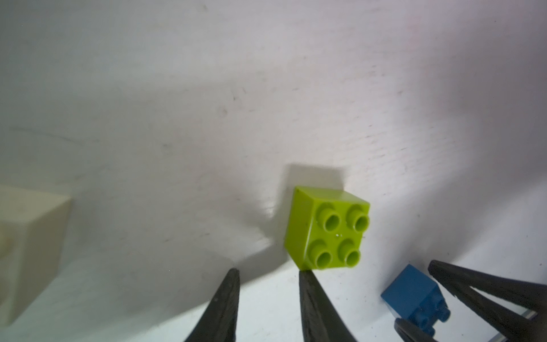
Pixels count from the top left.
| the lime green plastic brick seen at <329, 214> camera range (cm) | 8 |
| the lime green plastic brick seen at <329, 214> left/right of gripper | right |
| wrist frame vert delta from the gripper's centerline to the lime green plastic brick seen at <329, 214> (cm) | up by 3 |
